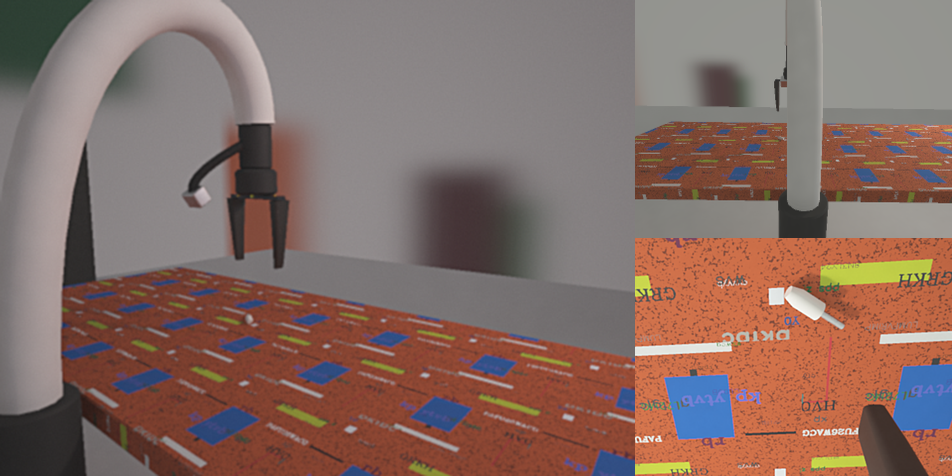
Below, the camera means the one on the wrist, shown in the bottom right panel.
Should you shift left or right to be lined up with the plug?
Right
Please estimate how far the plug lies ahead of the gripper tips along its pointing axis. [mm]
97 mm
